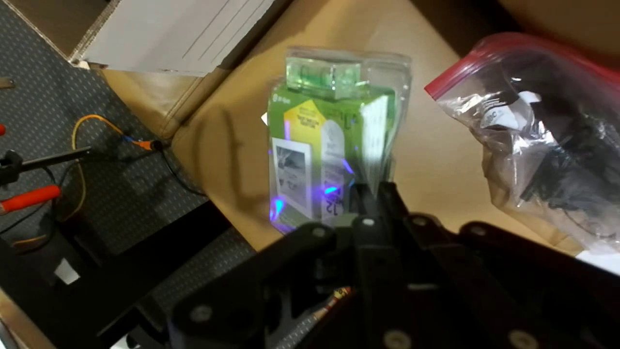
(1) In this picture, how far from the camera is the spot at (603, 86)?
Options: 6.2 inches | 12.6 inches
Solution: 12.6 inches
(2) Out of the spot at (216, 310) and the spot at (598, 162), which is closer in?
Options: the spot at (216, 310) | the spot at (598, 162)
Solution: the spot at (216, 310)
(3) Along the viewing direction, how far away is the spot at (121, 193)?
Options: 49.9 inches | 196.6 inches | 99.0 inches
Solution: 49.9 inches
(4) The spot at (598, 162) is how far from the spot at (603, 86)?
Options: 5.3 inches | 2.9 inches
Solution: 2.9 inches
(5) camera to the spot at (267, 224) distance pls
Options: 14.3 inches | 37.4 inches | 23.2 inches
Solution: 23.2 inches
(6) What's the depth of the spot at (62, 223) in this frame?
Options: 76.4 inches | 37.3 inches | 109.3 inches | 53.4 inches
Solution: 53.4 inches
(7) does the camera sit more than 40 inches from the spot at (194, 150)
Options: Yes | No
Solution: No
